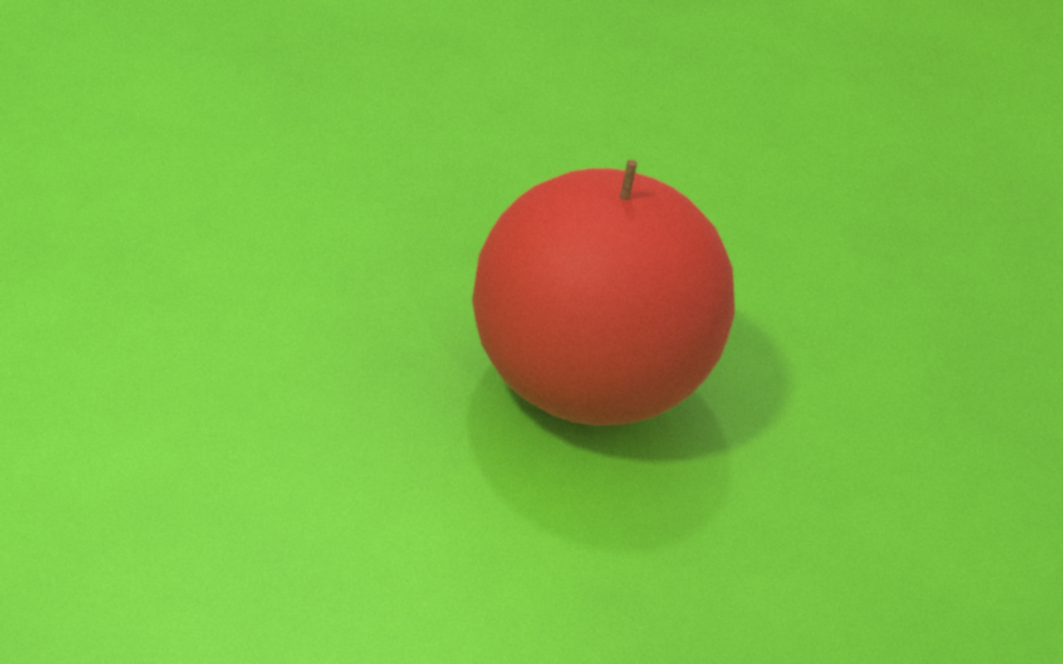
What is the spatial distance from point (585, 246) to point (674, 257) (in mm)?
21

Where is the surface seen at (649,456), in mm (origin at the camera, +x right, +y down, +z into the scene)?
(30, 32, 423)

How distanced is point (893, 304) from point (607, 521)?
0.14 metres

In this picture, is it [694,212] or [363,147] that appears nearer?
[694,212]

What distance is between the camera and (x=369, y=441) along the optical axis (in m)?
0.41

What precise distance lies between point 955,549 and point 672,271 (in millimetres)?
101

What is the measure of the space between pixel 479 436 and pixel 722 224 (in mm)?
129

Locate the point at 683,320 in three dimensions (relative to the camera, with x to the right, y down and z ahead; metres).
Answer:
(0.036, -0.003, 0.394)

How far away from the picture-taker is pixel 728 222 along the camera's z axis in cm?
51.0

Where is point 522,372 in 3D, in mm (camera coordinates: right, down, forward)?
(-2, 10, 403)

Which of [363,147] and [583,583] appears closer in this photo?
[583,583]

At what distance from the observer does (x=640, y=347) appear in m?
0.39

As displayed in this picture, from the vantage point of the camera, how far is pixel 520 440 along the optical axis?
0.42 m

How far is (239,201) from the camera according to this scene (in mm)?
483

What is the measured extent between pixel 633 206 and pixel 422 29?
20.2cm

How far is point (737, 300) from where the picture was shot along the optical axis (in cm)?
48.0

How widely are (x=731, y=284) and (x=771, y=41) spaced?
0.22m

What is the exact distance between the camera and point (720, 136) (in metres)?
0.55

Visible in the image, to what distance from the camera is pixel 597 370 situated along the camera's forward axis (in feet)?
1.29

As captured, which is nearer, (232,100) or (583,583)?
(583,583)

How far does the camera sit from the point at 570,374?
396mm
